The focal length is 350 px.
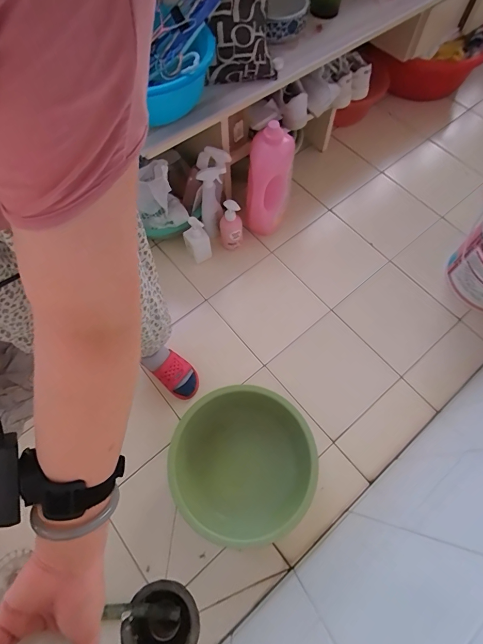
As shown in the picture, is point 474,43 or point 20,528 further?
point 474,43

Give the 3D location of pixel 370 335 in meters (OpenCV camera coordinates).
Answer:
(0.401, 0.041, 1.080)

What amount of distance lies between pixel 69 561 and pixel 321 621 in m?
0.72

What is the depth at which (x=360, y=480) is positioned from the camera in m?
0.94

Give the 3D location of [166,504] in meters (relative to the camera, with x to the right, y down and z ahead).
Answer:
(-0.200, 0.491, 0.934)

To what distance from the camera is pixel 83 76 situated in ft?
0.47

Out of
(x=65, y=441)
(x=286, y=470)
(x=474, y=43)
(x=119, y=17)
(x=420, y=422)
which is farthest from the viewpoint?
(x=474, y=43)

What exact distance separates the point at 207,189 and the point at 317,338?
0.57m

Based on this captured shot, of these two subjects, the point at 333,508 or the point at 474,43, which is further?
the point at 474,43

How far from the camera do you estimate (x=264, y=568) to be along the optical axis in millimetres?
866

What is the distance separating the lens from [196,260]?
115.1 cm

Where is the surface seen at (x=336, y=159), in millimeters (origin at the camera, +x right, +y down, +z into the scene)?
(359, -613, 1315)

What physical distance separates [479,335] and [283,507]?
811 mm

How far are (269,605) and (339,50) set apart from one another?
1.50 meters

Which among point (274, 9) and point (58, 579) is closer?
point (58, 579)

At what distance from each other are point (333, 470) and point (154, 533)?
0.50 metres

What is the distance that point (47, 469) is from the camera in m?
0.29

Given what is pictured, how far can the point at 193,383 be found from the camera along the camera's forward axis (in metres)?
1.02

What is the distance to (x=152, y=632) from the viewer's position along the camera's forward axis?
2.750ft

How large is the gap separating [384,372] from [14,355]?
1126 millimetres

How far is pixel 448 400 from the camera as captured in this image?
103.0 cm

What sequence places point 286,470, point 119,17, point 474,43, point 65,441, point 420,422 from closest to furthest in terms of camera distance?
1. point 119,17
2. point 65,441
3. point 286,470
4. point 420,422
5. point 474,43

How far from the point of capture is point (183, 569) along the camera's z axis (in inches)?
34.64
